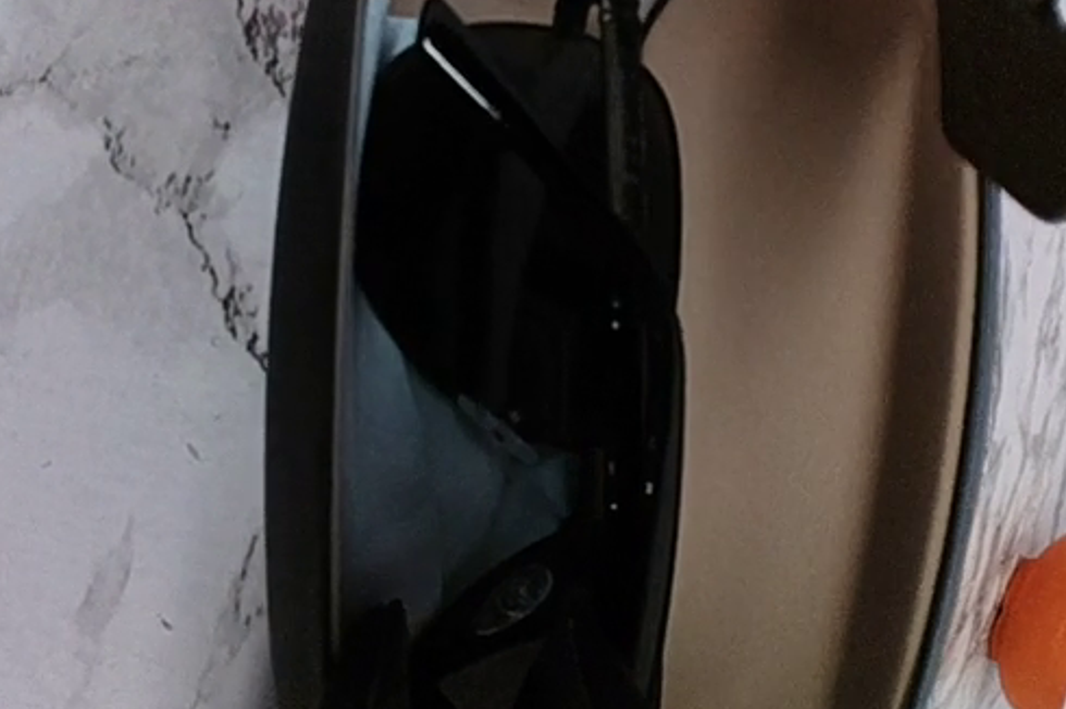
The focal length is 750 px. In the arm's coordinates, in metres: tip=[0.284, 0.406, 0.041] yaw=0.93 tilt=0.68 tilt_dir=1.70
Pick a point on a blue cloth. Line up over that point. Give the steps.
Blue cloth: at (447, 501)
Going straight down, the gripper lands at: (477, 638)
Error right in the image ≈ -0.003 m
Error up in the image ≈ 0.021 m
Image right, in the arm's axes = (cos(yaw), sin(yaw)) = (cos(0.93), sin(0.93)) = (0.598, 0.802)
Image up, in the arm's axes = (-sin(yaw), cos(yaw)) = (-0.802, 0.598)
Move = error right × image right + error up × image up = -0.003 × (0.598, 0.802) + 0.021 × (-0.802, 0.598) = (-0.019, 0.010) m
Goal = tip + move = (0.284, 0.406) + (-0.019, 0.010) = (0.265, 0.416) m
Distance to move = √((-0.019)² + 0.010²) = 0.021 m
Lined up before moving (within 0.02 m)? 0.021 ≥ 0.02, so no
